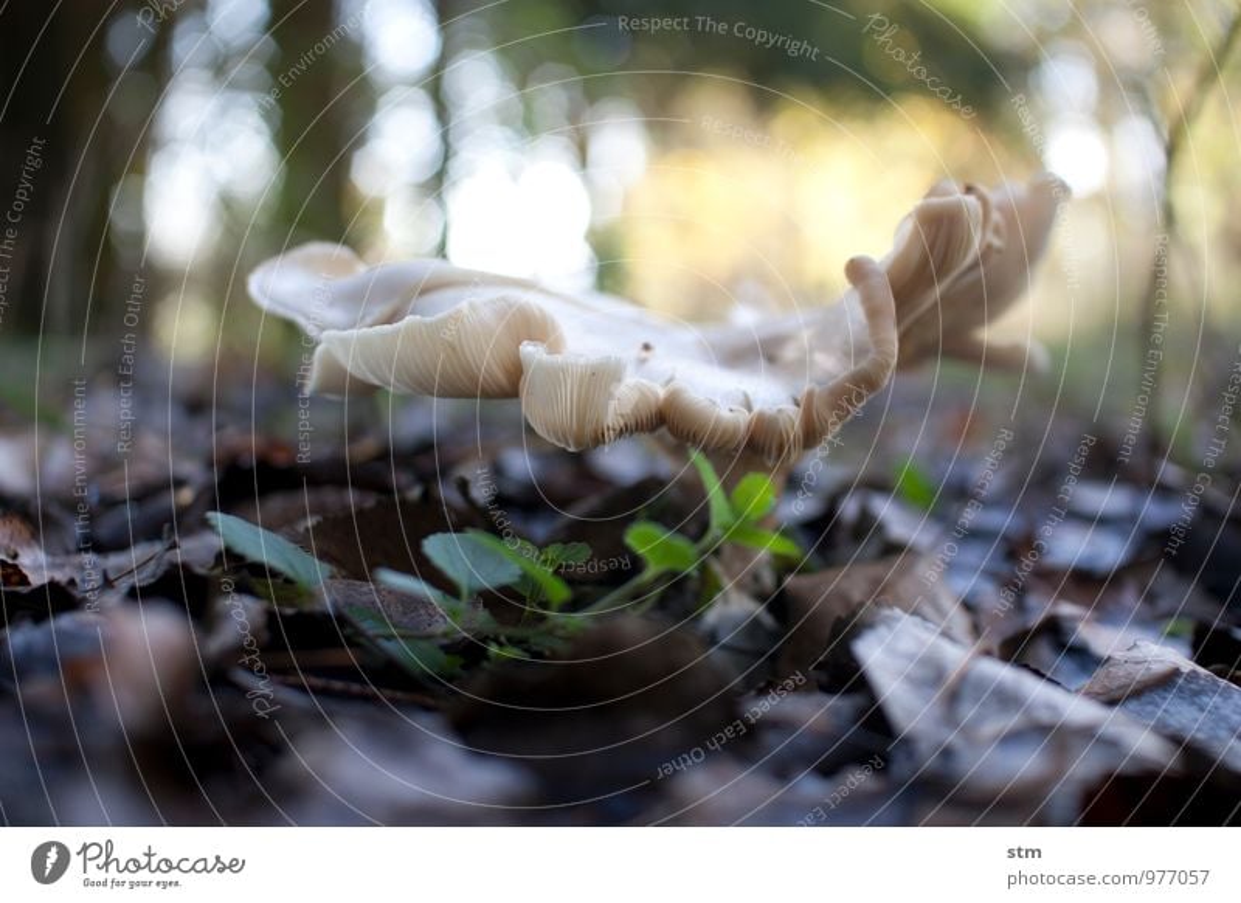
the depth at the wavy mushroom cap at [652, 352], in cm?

24.0 centimetres

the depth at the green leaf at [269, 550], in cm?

19.3 centimetres

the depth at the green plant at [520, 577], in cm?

20.5 centimetres

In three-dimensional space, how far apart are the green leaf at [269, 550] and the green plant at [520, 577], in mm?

36 millimetres

